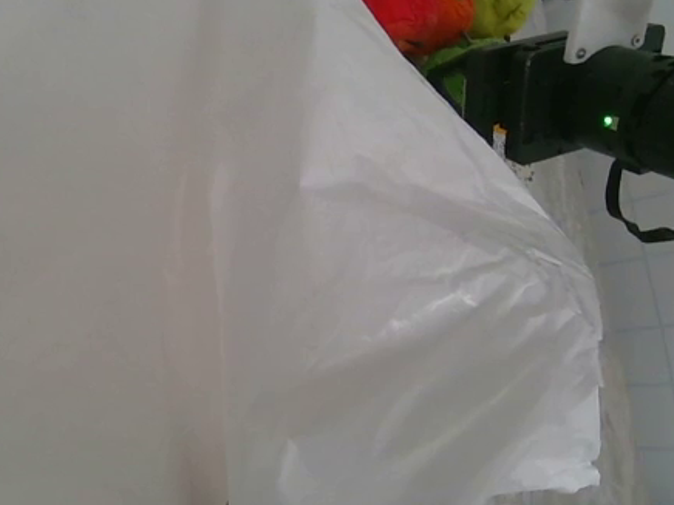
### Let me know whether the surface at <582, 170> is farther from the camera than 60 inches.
no

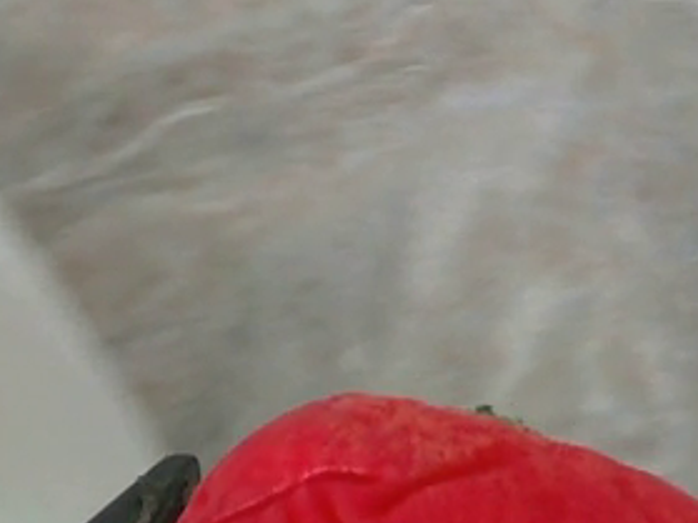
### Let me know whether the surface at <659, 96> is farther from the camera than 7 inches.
yes

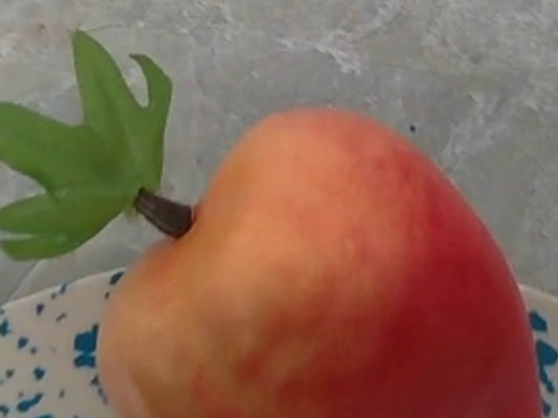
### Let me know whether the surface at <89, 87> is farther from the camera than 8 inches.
no

